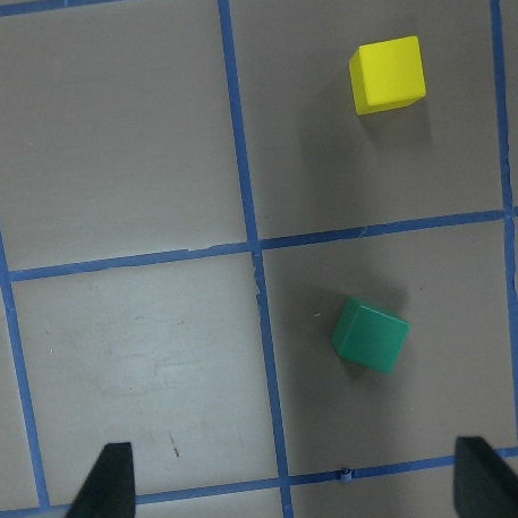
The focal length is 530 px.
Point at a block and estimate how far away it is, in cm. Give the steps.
Location: (385, 68)
Edge pixels: (352, 81), (422, 69)
Size in the image = sqrt((422 - 352)^2 + (81 - 69)^2) = 71 px
Real size ≈ 5.8 cm
Depth = focal length * real size / size in the image = 530 * 5.8 / 71 = 43.3 cm
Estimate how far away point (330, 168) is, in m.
0.488
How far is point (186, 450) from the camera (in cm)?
51.9
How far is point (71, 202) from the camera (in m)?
0.489
